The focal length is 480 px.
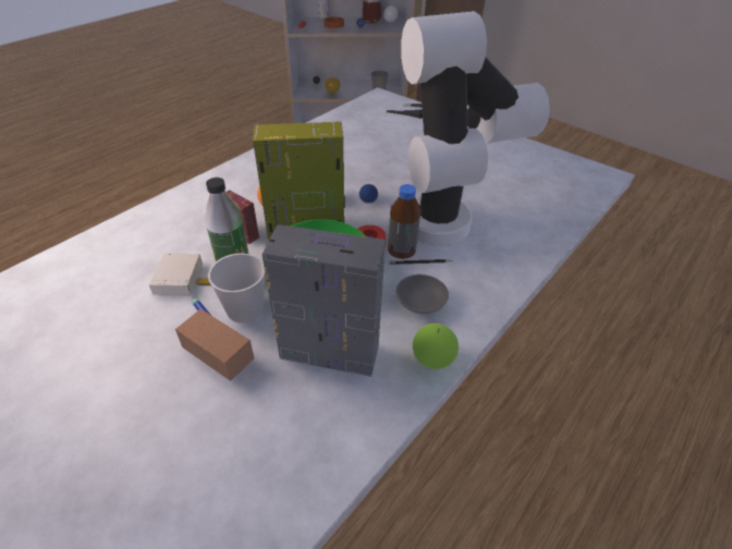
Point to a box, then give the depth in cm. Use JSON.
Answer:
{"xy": [326, 296], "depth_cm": 62.9}

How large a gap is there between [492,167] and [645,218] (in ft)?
4.63

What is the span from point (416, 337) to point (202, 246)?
1.598 ft

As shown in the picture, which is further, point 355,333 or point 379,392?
point 379,392

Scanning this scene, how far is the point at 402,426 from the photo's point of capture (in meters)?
0.68

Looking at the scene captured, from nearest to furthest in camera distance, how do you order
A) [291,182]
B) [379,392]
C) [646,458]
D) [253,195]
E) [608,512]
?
1. [379,392]
2. [291,182]
3. [253,195]
4. [608,512]
5. [646,458]

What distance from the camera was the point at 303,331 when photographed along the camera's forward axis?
691 millimetres

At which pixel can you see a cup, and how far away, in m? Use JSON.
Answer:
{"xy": [236, 278], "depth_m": 0.821}

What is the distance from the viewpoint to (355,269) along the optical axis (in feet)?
1.92

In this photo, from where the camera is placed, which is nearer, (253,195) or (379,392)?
(379,392)

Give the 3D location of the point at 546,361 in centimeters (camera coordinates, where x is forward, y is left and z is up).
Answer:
(163.6, -60.2, -29.0)

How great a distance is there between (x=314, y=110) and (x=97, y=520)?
2.42 metres

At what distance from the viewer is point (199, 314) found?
0.75 m

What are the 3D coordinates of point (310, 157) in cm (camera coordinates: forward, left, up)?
(84.7, 10.0, 21.0)

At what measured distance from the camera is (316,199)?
911mm

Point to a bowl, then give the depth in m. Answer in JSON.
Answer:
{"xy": [422, 293], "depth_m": 0.861}

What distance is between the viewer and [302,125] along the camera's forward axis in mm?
854

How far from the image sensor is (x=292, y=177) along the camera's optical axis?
2.856 ft

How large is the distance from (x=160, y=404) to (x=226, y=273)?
23.5 cm

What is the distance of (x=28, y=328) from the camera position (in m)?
0.78
